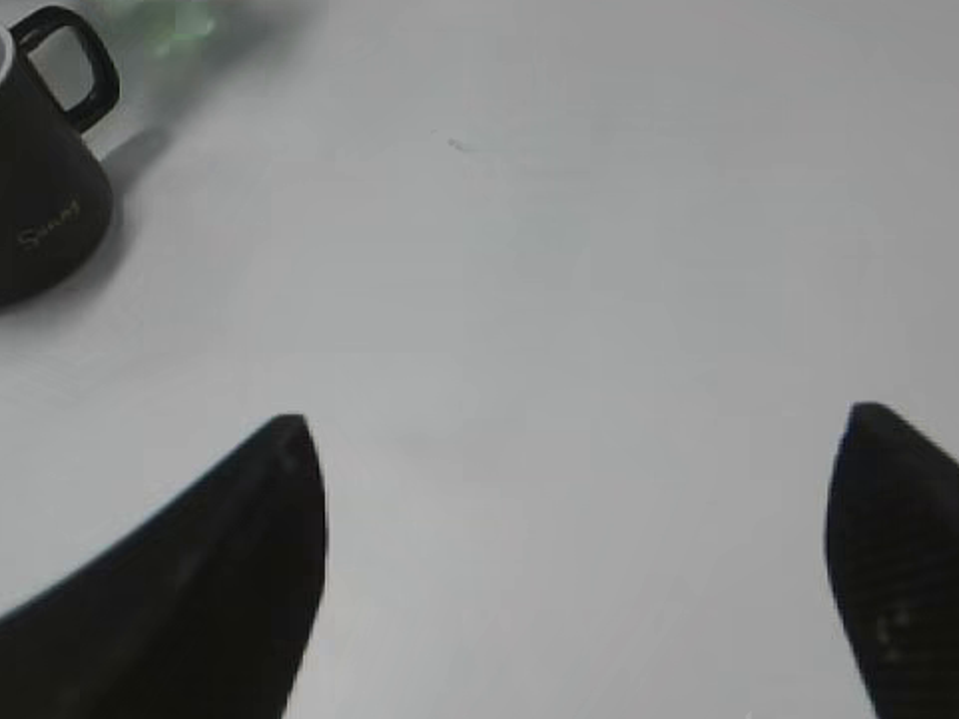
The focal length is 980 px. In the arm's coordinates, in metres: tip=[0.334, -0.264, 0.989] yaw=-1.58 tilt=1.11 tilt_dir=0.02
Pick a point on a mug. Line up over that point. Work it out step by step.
Mug: pixel (22, 172)
Spot straight below the gripper: below the picture
Gap right in the picture ≈ -0.211 m
Gap up in the picture ≈ 0.211 m
Picture right, in the arm's axes = (cos(yaw), sin(yaw)) = (cos(-1.58), sin(-1.58)) = (-0.009, -1.000)
Picture up, in the arm's axes = (-sin(yaw), cos(yaw)) = (1.000, -0.009)
Move = gap right · picture right + gap up · picture up = -0.211 · (-0.009, -1.000) + 0.211 · (1.000, -0.009) = (0.213, 0.209) m
Target = tip + move = (0.334, -0.264) + (0.213, 0.209) = (0.547, -0.055) m
Length of the move = √(0.213² + 0.209²) = 0.298 m
Lined up already (within 0.02 m)? 0.298 ≥ 0.02, so no
